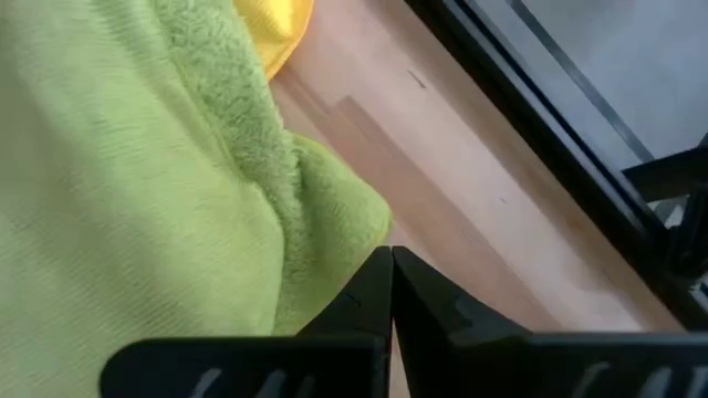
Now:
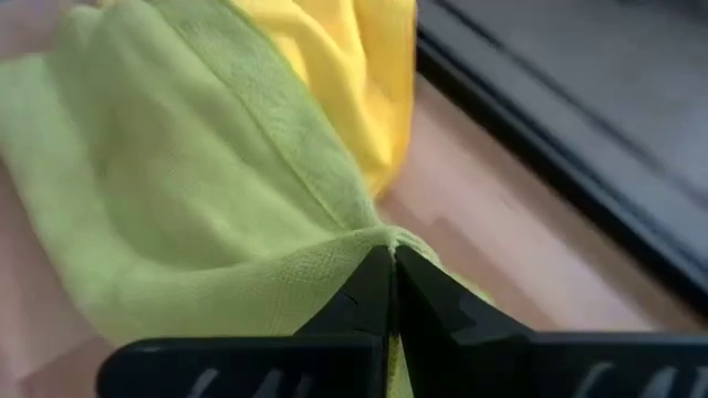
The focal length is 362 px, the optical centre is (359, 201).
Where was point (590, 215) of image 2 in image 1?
[495, 95]
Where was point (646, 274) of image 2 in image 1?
[537, 155]
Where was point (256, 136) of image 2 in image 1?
out of view
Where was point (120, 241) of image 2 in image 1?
out of view
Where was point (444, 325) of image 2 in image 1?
on the gripper
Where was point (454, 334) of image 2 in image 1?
on the gripper
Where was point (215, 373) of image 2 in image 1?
on the gripper
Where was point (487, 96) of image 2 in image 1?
out of view
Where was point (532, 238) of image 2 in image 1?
[436, 118]
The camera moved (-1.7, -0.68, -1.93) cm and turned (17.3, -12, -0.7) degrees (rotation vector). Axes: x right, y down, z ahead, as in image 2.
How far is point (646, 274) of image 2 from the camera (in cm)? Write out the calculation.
Same point in image 1: (537, 155)
Lens distortion: small
Without the rotation = (537, 155) rotated by (-17.3, 12, 0.7) degrees = (646, 270)
Parallax in y = 270 - 274 = -4 px, too small to triangulate
Depth: about 20.8 cm
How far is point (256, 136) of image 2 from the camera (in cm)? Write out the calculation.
Same point in image 1: out of view, so can't triangulate
Depth: about 17.9 cm
